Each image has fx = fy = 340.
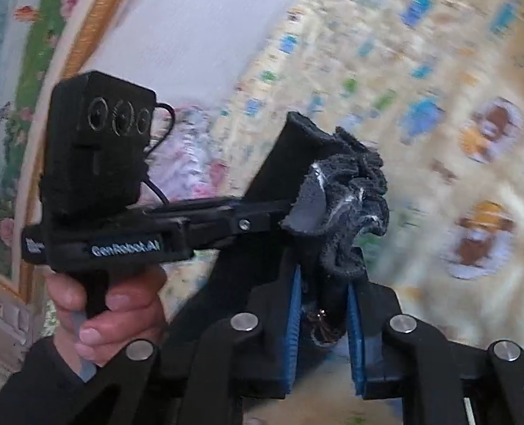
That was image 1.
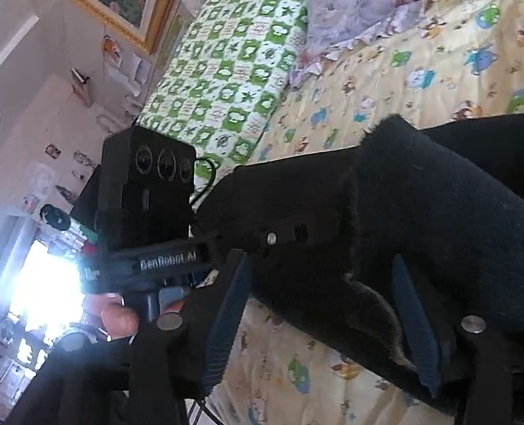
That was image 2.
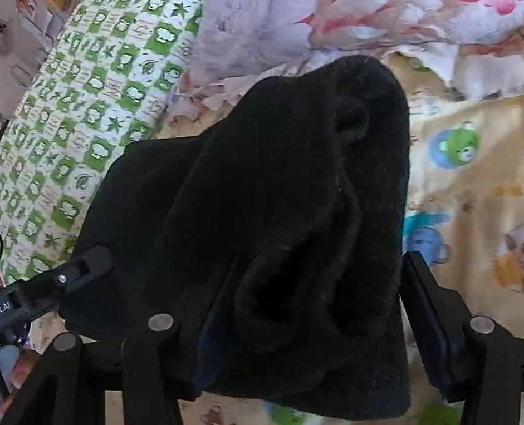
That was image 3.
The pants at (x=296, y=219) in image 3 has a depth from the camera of 3.8 inches.
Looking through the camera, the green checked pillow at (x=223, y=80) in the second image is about 23.9 inches away.
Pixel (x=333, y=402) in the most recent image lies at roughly 4.0 inches from the camera.
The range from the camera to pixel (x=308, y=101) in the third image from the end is 14.9 inches.
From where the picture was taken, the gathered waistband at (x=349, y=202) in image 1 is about 4.4 inches away.
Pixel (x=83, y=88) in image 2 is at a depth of 98.8 inches.
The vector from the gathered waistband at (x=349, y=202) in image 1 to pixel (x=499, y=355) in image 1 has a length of 2.7 inches.
